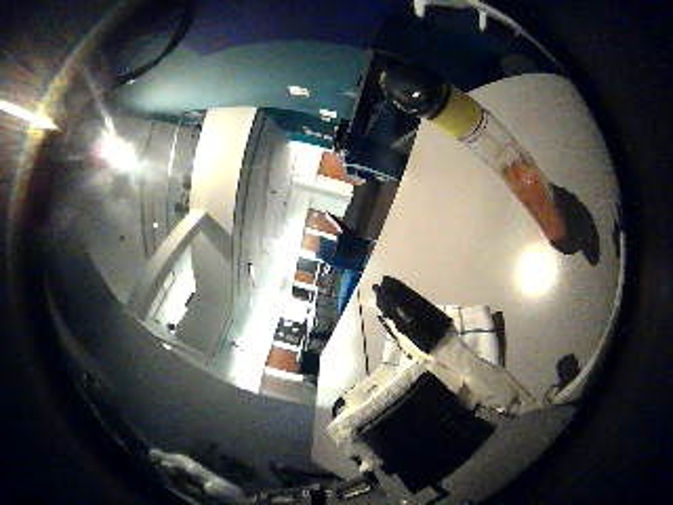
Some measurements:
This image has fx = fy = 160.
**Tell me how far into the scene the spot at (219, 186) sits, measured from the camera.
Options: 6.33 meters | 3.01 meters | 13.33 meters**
3.01 meters

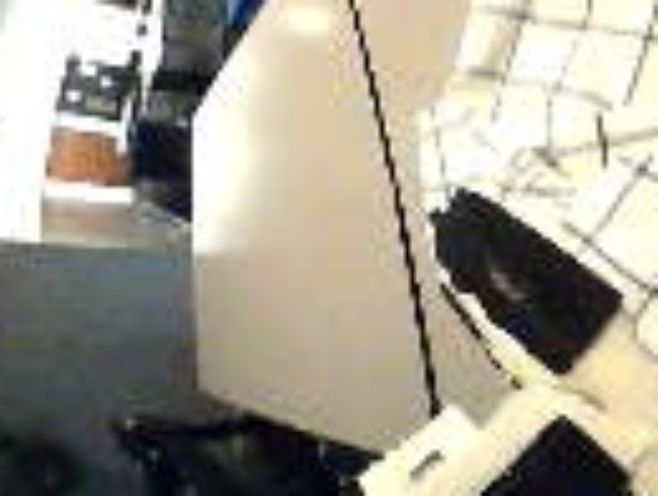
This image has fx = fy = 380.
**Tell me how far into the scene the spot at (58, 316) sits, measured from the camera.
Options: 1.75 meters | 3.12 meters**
1.75 meters

